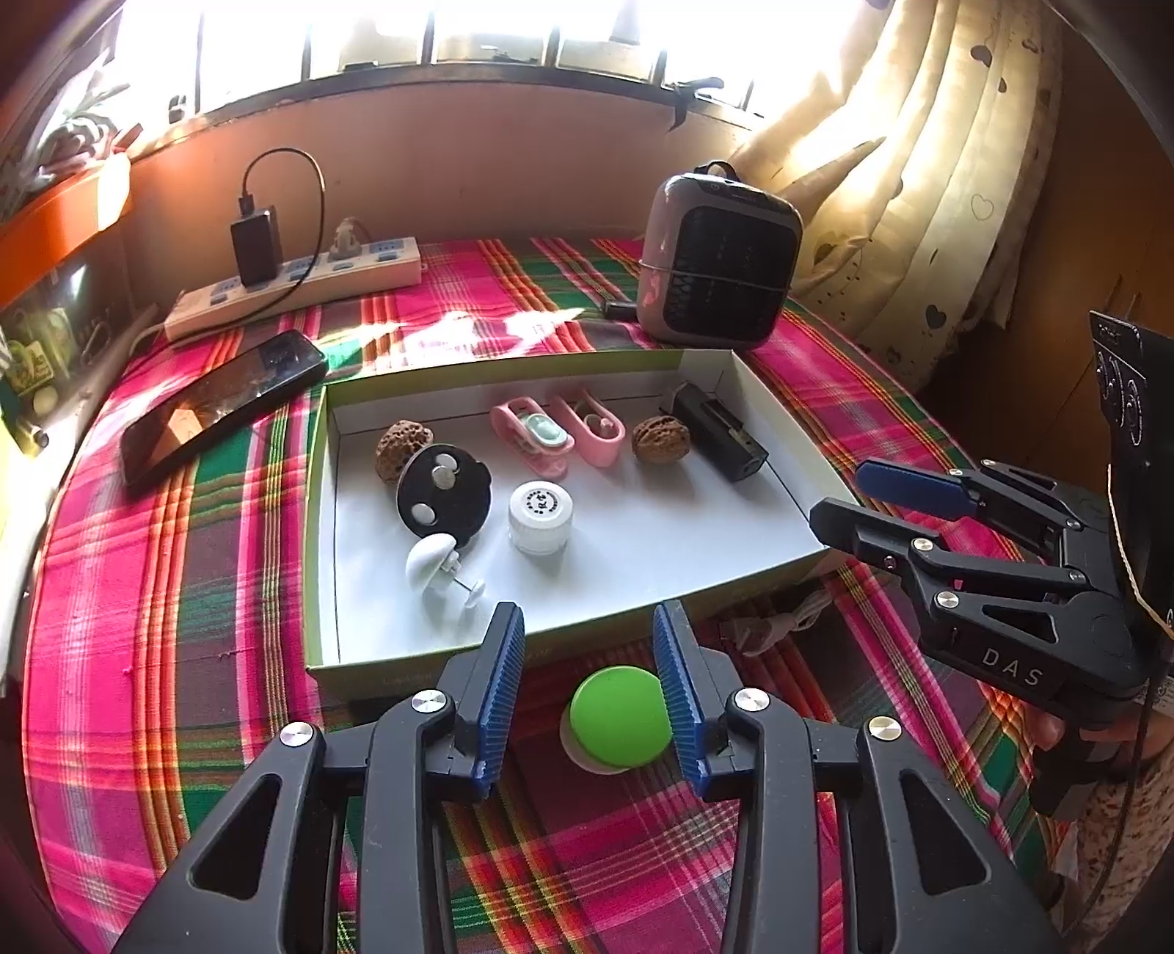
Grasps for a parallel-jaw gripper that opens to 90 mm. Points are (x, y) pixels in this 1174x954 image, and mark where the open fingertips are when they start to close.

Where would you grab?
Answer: [[640, 416], [666, 504]]

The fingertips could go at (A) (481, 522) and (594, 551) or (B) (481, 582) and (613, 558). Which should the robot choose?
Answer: A

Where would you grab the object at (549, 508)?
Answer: [[484, 522], [594, 535]]

